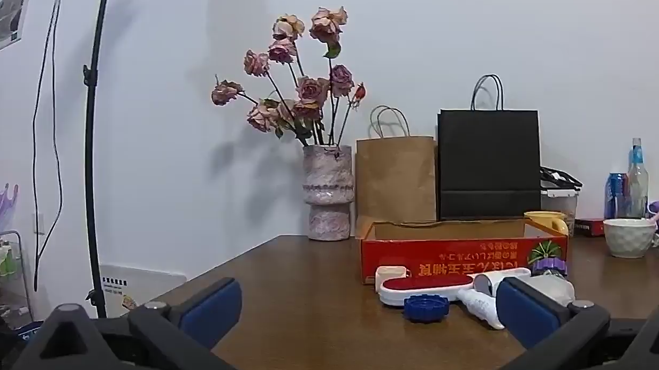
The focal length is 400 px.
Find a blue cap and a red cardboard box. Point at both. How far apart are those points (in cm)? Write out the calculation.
Blue cap: at (424, 307), depth: about 44.0 cm
Red cardboard box: at (501, 244), depth: about 57.8 cm
Gap in the image plane: about 14.5 cm
Depth gap = 57.8 - 44.0 = 13.8 cm
Straight-line distance = sqrt(gap in the image plane^2 + depth gap^2) = sqrt(14.5^2 + 13.8^2) = 20.0 cm
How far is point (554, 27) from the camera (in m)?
1.01
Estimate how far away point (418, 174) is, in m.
1.00
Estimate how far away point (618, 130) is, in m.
0.99
